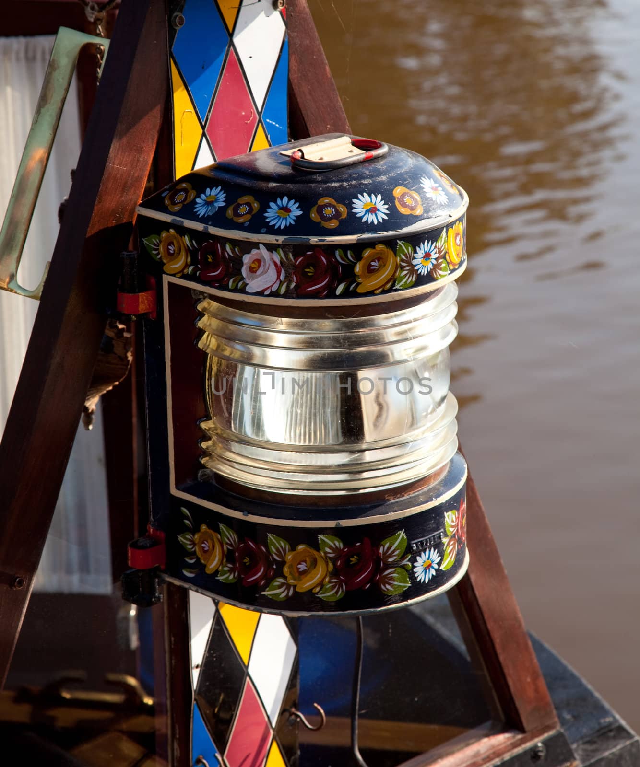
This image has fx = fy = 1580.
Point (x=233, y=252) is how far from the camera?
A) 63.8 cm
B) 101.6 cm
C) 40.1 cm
B
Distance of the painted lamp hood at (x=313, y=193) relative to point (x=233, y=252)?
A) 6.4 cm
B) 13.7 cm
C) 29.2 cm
A
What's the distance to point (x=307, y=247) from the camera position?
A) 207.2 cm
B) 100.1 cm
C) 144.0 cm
B
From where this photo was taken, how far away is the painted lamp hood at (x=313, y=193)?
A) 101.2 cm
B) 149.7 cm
A
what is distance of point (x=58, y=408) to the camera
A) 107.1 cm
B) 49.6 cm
A
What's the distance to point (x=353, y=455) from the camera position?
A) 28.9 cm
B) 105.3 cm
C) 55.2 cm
B
